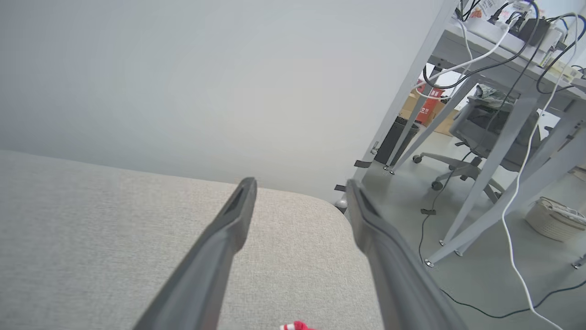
depth of the office chair located at (482, 133): 119.8 centimetres
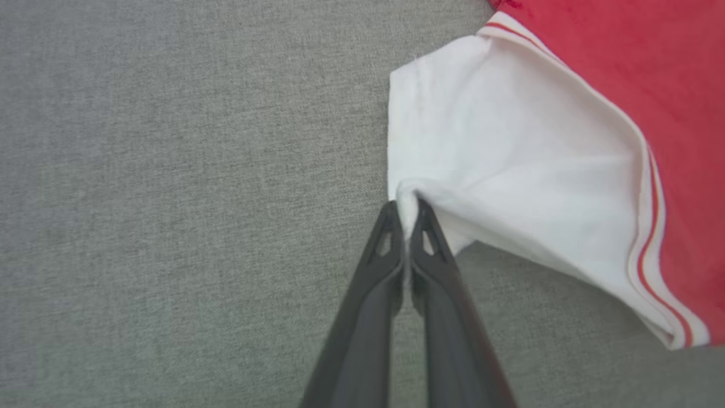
depth of the white sleeve located at (508, 157): 14.1 centimetres
